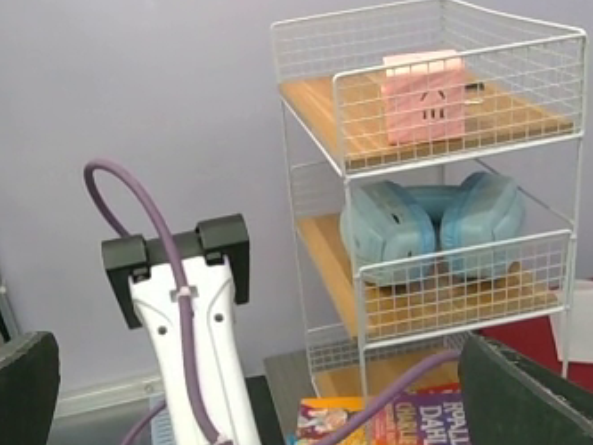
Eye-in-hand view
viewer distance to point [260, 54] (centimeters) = 87.0
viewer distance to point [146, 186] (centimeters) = 89.9
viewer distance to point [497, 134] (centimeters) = 55.2
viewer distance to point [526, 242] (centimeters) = 60.2
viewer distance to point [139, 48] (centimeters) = 83.7
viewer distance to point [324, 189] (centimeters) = 91.8
